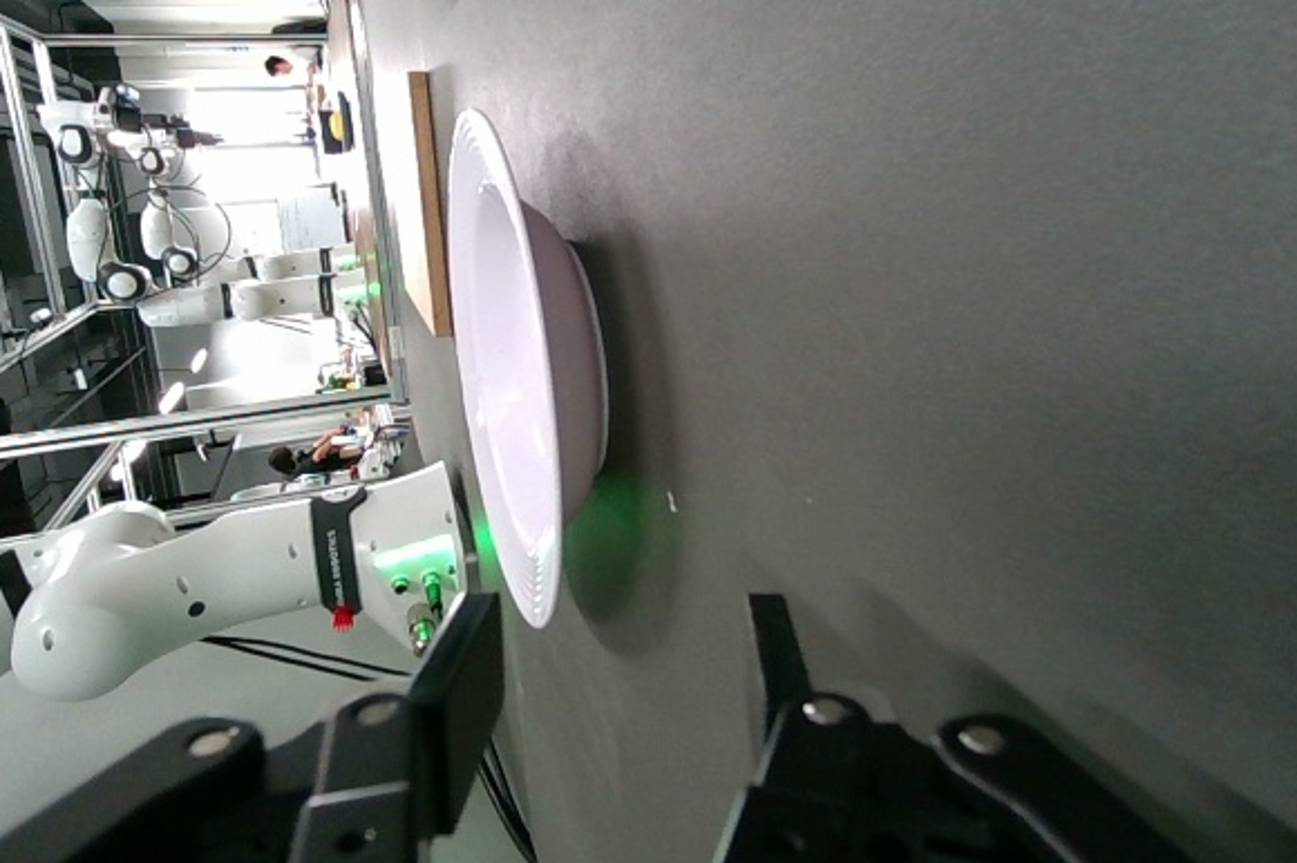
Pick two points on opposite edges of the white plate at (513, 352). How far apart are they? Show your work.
Physical size ≈ 14.5 cm
Edges: (503, 152), (559, 578)
Size in the image = √((559 - 503)² + (578 - 152)²) = 430 px
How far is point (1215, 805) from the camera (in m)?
0.107
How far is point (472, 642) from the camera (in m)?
0.146
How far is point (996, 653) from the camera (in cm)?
14.1
